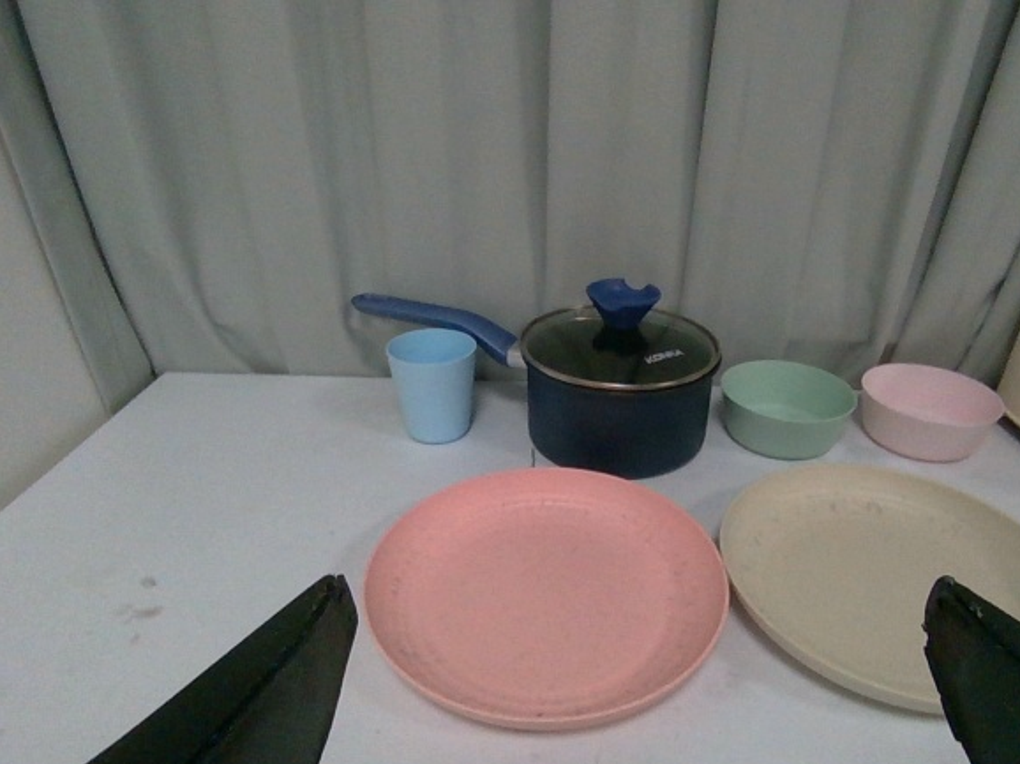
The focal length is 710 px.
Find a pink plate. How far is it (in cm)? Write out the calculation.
Location: (544, 590)
Opposite edges: (364, 599), (727, 599)
Size in pixels = 727 − 364 = 363 px
Real size ≈ 22.2 cm
Depth = focal length × real size / size in pixels = 710 × 22.2 / 363 = 43.4 cm
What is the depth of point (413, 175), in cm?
59.7
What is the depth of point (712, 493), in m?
0.574
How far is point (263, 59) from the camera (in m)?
0.542
